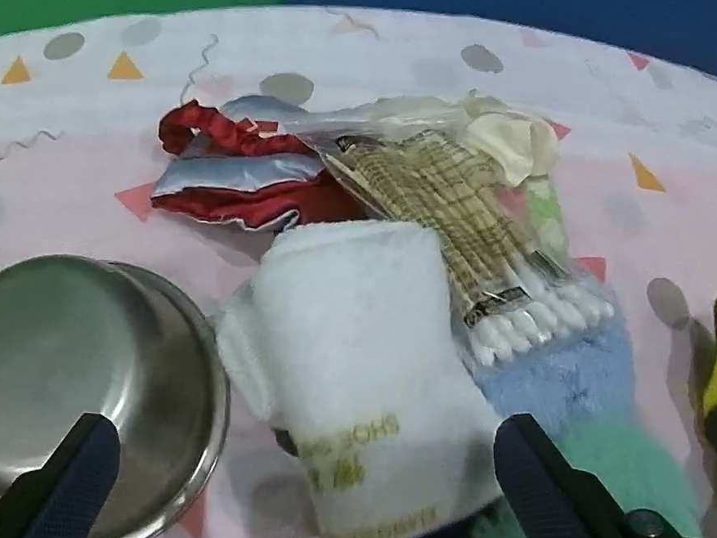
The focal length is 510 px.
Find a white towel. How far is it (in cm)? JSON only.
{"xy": [334, 342], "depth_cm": 11.8}
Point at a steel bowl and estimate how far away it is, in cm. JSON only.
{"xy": [57, 338], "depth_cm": 15.3}
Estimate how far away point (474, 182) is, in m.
0.186
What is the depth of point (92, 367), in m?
0.150
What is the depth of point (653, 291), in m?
0.222
